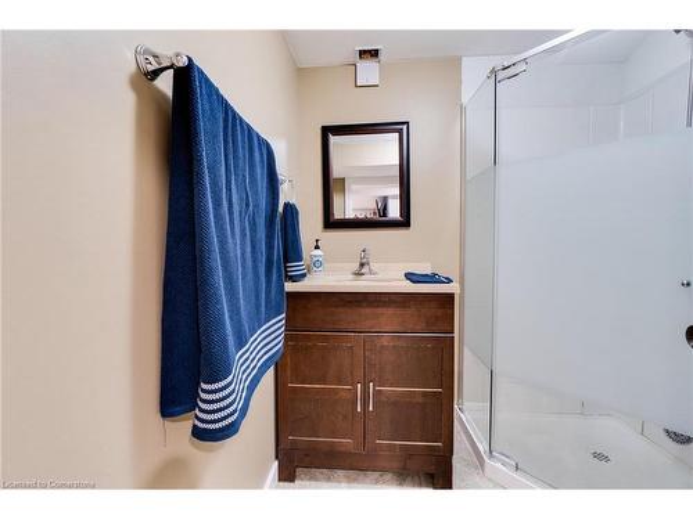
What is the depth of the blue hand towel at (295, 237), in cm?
134.8
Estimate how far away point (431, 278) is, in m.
1.284
